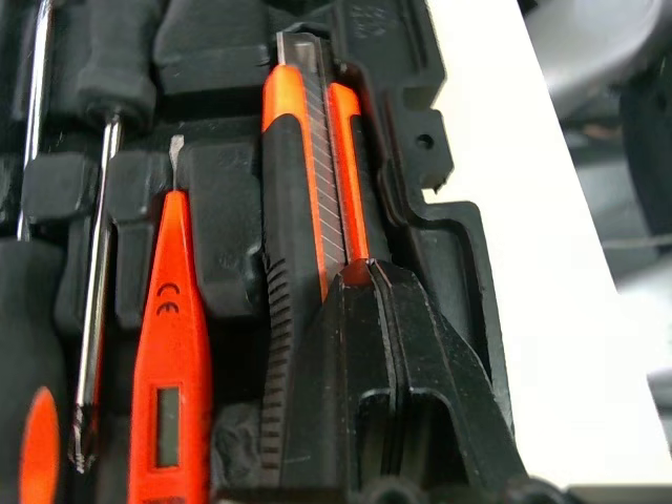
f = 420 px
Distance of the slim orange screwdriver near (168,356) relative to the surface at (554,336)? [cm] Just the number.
10.2
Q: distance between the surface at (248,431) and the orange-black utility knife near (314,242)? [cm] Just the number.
4.5
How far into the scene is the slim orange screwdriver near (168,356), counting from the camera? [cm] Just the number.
9.5
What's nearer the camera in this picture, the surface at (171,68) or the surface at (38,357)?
surface at (38,357)
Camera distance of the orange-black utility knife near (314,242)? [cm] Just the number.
9.9
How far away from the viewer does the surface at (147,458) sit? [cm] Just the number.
8.7
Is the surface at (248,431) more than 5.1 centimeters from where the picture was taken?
Yes.
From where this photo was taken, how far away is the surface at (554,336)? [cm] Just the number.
11.5
